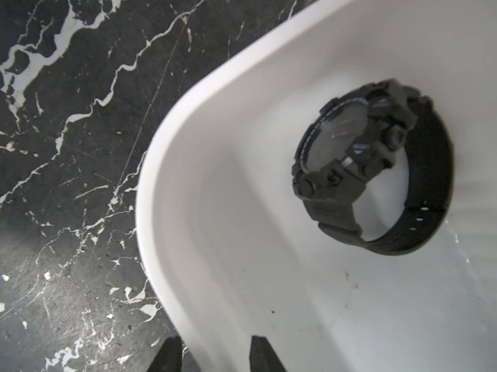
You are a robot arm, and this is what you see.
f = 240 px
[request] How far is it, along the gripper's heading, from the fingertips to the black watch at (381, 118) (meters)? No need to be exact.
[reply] Roughly 0.04 m ahead of the tips.
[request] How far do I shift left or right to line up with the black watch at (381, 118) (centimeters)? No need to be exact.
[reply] Around 6 cm right.
